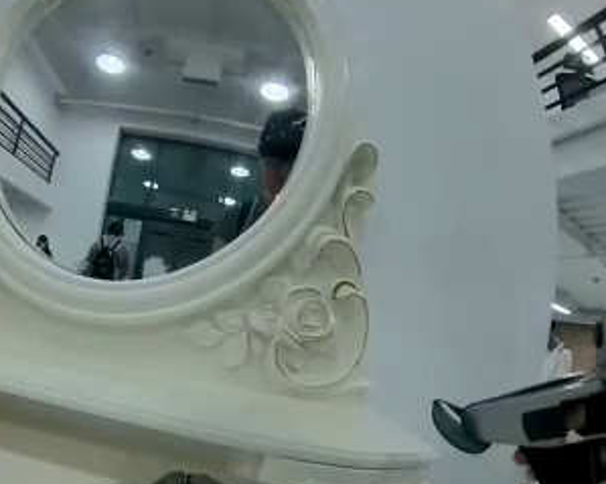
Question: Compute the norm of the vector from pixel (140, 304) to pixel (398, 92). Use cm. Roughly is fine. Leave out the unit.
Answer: 50

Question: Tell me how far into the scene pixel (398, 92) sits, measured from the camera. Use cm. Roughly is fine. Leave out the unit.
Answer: 51

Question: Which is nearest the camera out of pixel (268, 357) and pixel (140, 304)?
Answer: pixel (140, 304)

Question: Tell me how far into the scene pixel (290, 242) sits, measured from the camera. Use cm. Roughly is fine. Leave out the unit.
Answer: 36

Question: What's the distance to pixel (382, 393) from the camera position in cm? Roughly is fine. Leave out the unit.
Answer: 42

